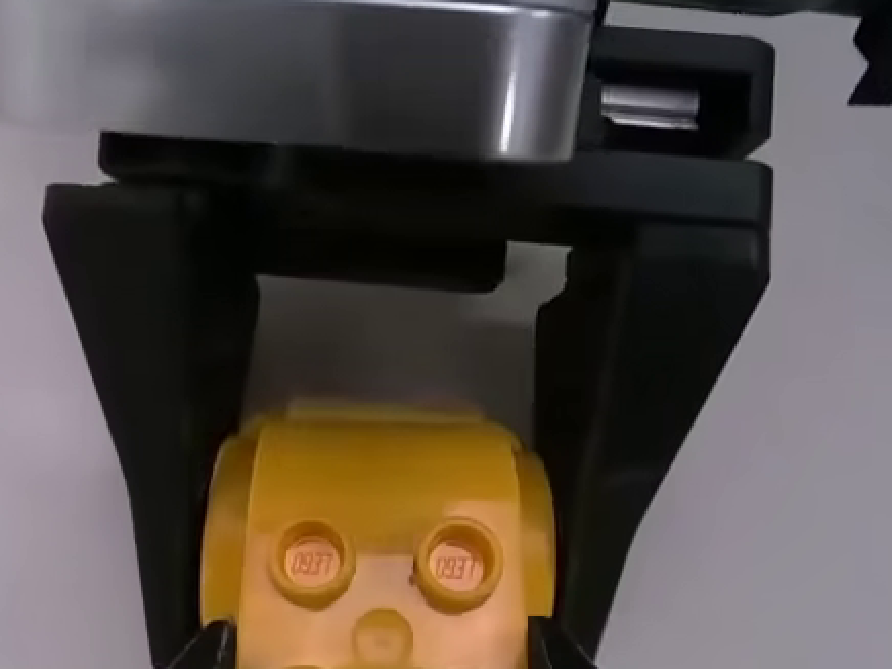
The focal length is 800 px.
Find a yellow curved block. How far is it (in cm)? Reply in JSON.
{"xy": [377, 539], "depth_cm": 9.1}
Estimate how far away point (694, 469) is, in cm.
16.6
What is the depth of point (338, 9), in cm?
6.7
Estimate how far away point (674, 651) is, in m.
0.147
